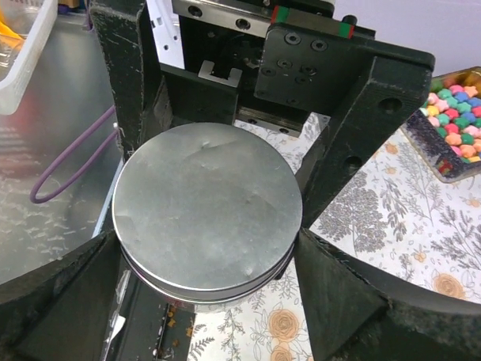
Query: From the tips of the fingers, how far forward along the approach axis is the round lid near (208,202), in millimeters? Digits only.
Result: 8
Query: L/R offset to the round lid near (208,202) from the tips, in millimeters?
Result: 1 to the right
